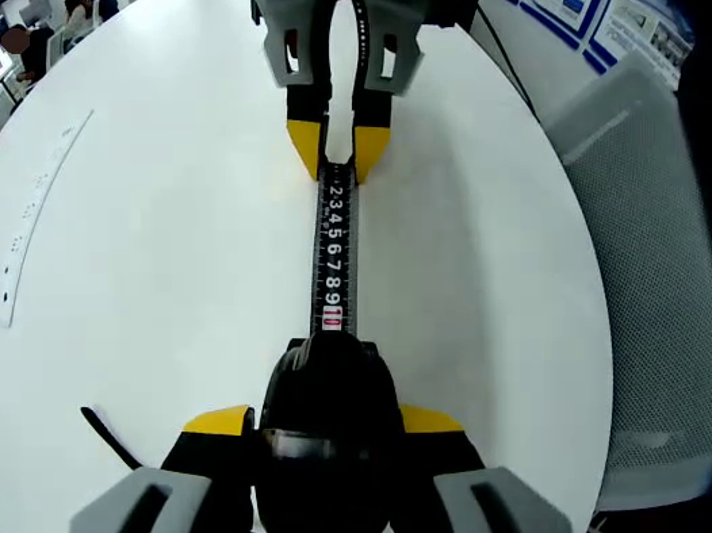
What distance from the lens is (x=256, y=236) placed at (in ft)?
0.56

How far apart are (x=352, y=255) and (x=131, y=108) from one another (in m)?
0.32

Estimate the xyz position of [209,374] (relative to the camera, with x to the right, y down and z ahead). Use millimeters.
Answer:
(-82, 60, 137)

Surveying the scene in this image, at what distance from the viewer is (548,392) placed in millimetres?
155

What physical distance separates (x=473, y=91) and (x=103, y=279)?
1.345 feet

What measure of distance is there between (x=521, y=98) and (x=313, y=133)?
325 millimetres

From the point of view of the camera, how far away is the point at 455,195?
8.01 inches

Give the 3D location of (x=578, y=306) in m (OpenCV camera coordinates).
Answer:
(0.187, 0.030, 0.184)

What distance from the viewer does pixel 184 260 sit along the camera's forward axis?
160 mm

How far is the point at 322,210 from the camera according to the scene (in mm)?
175

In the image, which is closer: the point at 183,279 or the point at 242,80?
the point at 183,279

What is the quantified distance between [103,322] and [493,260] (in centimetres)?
27.7

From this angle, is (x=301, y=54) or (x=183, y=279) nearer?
(x=301, y=54)

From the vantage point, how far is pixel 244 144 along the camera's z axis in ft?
0.66

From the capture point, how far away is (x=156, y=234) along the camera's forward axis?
0.16 metres

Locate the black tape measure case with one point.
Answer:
(326, 483)

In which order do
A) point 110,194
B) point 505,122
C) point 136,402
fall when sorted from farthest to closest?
point 505,122 > point 110,194 > point 136,402

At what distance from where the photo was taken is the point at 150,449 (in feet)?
0.37
